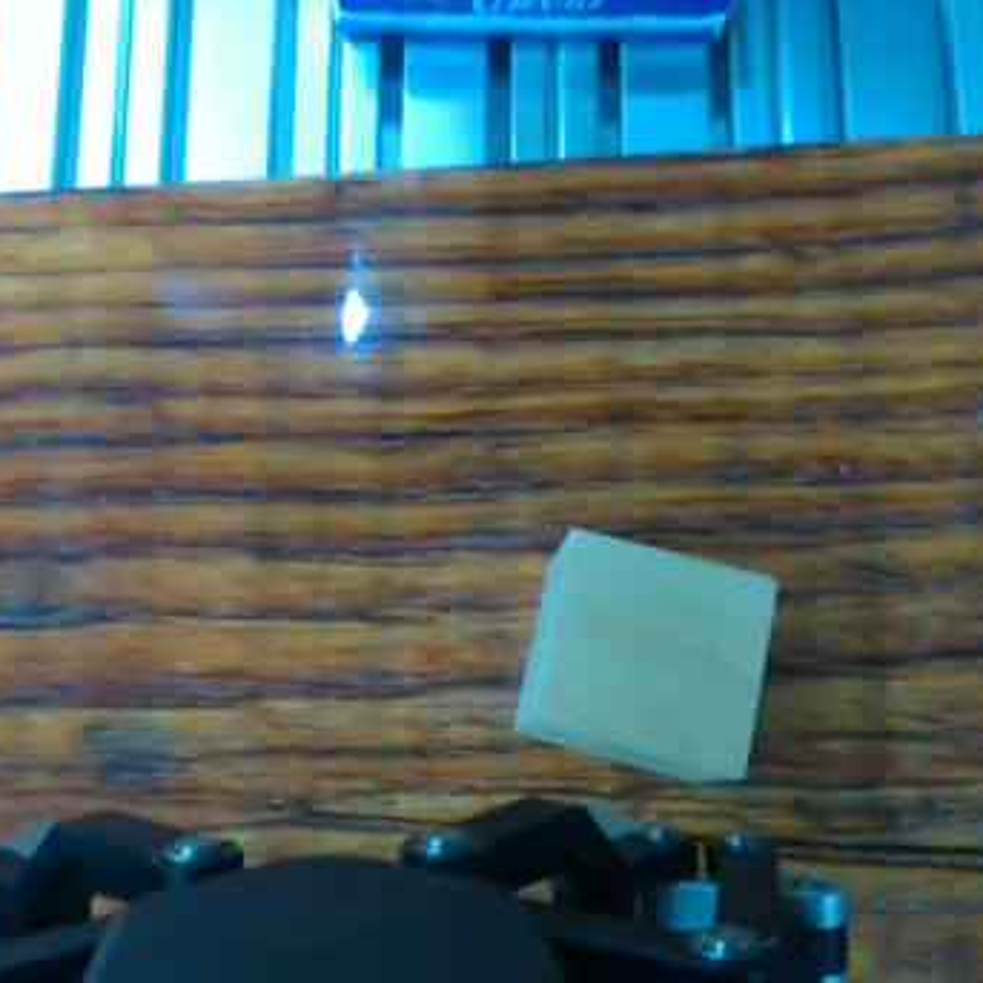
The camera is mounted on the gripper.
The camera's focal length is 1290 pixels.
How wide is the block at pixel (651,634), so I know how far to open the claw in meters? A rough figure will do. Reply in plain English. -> 0.07m, roughly.
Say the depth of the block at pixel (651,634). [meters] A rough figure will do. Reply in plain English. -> Depth: 0.37m.
